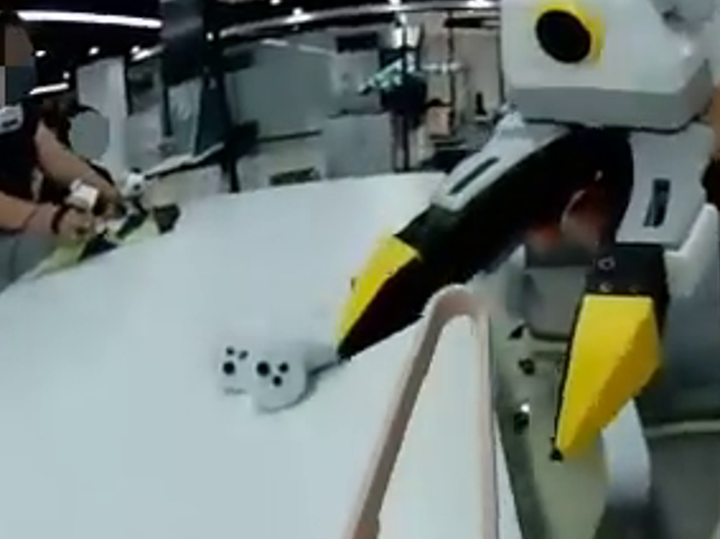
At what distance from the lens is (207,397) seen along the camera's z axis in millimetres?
586

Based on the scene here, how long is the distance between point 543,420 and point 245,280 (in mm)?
1116

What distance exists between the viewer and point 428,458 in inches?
17.20

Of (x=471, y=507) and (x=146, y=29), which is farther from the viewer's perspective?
(x=146, y=29)

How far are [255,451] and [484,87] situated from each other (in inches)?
207.31

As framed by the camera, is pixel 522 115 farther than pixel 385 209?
No

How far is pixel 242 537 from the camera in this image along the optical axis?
14.80 inches

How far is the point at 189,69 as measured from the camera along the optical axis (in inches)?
72.84

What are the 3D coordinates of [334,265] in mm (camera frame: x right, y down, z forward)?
(-45, -7, 946)

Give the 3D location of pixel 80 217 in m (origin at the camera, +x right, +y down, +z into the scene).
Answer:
(-0.765, -0.169, 1.326)

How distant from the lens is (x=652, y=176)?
169mm

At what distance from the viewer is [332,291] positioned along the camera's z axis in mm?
838

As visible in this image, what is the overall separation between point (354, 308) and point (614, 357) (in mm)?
101

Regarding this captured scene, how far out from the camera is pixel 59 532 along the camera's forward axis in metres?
0.398

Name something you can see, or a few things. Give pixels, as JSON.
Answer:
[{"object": "seated person", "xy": [3, 166]}]

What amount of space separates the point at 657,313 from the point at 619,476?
49.5 cm

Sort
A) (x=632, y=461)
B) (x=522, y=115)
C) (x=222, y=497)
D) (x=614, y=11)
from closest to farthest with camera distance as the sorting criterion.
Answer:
(x=614, y=11) → (x=522, y=115) → (x=222, y=497) → (x=632, y=461)

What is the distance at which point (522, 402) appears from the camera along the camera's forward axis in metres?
1.700
